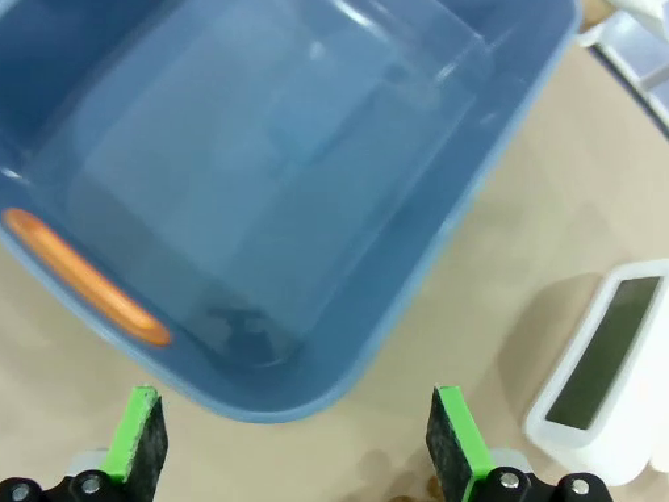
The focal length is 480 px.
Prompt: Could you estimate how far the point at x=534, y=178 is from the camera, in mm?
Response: 292 millimeters

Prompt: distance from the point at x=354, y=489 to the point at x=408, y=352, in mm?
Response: 82 millimeters

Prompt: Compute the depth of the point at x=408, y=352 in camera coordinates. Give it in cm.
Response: 25.7 centimeters

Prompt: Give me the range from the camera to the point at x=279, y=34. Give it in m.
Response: 0.264 meters

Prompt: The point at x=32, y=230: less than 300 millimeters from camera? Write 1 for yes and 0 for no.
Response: 1

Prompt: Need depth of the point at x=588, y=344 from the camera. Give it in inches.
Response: 10.2 inches

